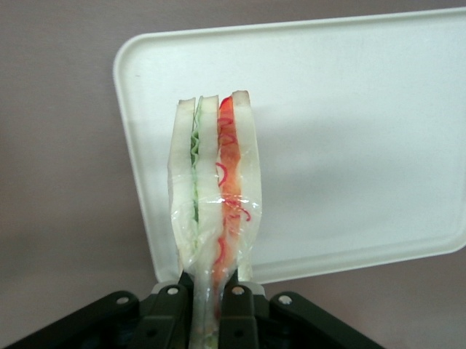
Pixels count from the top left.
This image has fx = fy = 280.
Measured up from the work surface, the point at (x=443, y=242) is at 0 millimetres.
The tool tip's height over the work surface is 138 millimetres.
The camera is 281 millimetres above the work surface.
